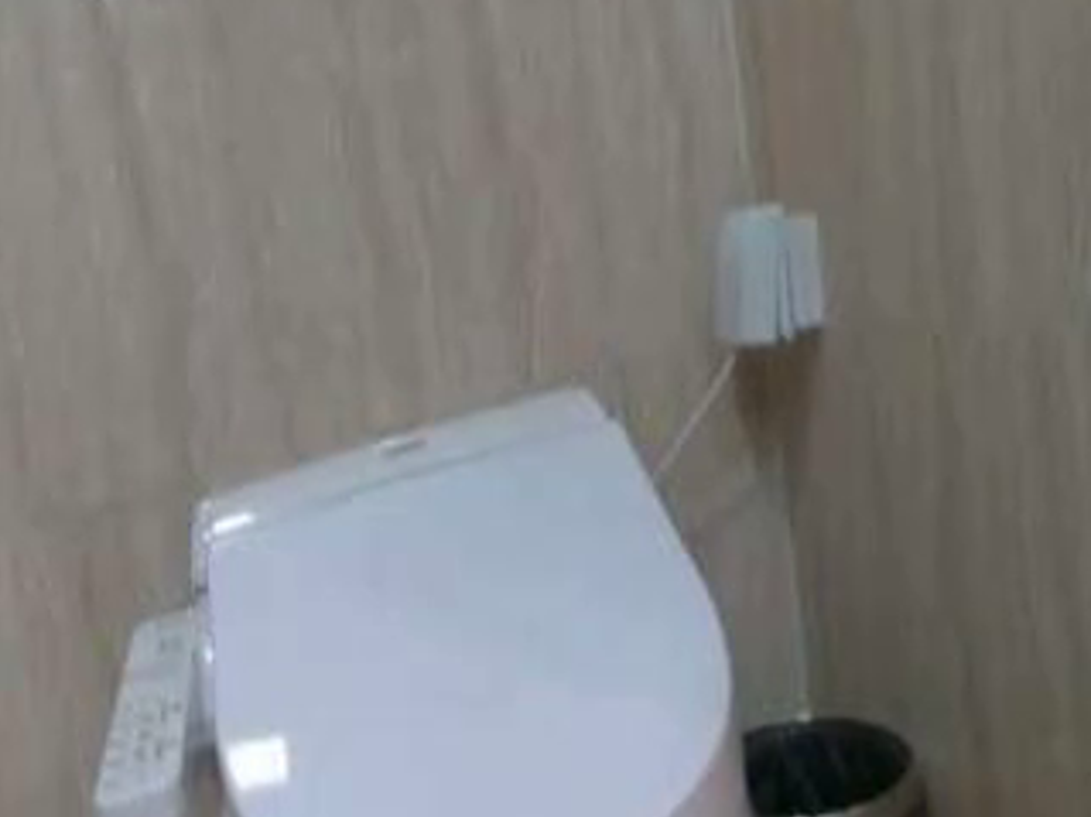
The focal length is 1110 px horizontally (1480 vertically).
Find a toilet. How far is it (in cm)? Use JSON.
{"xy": [463, 644], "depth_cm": 77.8}
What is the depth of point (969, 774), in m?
1.027
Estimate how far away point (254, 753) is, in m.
0.742
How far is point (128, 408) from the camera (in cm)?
121.6
